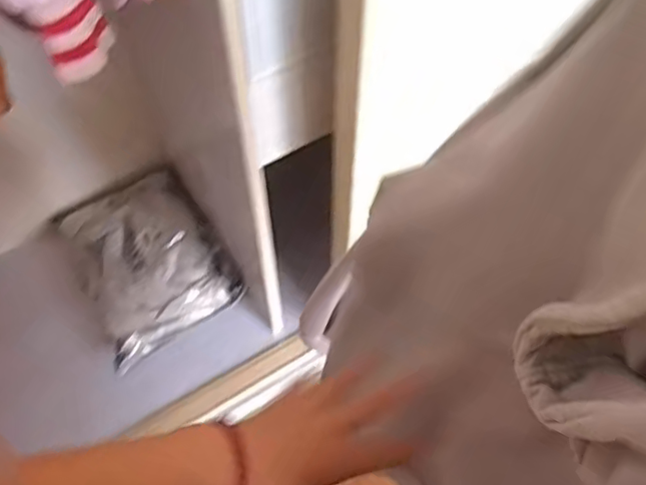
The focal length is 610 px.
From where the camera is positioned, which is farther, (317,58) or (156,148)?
(156,148)

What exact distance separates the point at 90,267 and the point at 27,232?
0.22 metres

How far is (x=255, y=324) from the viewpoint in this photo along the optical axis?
1.26 metres

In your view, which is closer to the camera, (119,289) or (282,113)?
(282,113)

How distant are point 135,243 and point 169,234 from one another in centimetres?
7.5

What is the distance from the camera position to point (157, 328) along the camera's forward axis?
1.21 m

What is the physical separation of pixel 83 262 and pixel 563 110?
1.14m

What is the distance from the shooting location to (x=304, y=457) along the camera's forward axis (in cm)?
40.7

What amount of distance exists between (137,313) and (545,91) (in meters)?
1.02

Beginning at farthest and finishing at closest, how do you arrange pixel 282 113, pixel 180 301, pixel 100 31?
pixel 180 301, pixel 282 113, pixel 100 31

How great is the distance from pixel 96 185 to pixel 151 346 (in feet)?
1.31

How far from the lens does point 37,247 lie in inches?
56.53

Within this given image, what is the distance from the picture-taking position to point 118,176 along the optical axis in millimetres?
1354

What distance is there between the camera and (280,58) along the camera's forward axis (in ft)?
2.33

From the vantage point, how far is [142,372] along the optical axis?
1210mm

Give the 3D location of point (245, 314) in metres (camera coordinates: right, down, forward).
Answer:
(-0.161, 0.149, 1.259)

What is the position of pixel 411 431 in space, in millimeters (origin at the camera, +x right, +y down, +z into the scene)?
(87, 187, 605)

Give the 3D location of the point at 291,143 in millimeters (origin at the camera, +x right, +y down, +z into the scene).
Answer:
(-43, -135, 827)

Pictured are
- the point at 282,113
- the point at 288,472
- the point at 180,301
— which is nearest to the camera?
the point at 288,472

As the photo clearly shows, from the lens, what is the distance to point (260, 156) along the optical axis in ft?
2.69

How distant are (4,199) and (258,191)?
2.249 ft

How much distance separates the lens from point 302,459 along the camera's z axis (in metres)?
0.41
